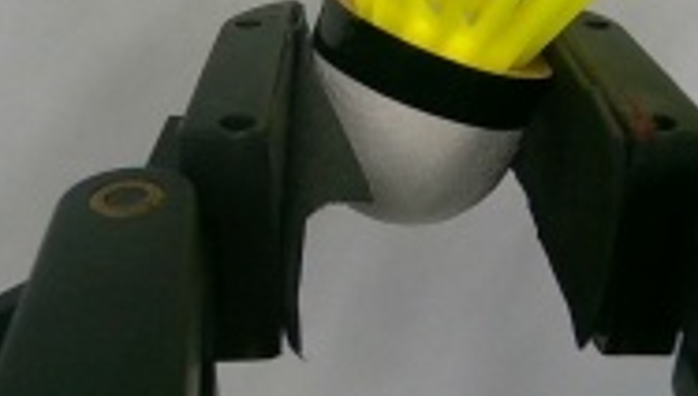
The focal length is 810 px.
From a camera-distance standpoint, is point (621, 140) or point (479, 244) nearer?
point (621, 140)

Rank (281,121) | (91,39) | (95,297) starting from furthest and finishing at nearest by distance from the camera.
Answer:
(91,39) → (281,121) → (95,297)

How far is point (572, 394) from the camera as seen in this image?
168 millimetres

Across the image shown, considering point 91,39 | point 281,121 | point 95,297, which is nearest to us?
point 95,297

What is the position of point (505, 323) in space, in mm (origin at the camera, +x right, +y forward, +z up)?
(31, 162, -24)

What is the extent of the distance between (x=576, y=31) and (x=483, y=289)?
0.229 ft

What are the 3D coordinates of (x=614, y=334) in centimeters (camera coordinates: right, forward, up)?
(2.8, 8.6, -1.4)

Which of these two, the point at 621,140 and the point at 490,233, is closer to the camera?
the point at 621,140

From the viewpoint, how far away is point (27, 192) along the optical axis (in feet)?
0.491

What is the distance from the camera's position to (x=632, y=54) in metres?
0.096

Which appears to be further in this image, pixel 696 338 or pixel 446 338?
pixel 446 338

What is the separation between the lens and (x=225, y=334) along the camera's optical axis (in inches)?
3.34

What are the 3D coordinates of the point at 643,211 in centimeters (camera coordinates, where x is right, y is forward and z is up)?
(2.9, 8.0, -0.1)

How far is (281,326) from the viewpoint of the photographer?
0.086 metres

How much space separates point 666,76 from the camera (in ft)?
0.297

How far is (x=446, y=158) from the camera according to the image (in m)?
0.096

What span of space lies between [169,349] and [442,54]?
4.4cm

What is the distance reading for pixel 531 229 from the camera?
157mm

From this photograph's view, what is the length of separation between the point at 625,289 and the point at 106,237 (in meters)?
0.051

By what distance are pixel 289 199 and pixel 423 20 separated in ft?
0.082

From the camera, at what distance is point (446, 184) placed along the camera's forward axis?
0.325 feet

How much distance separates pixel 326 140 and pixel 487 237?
0.066 metres
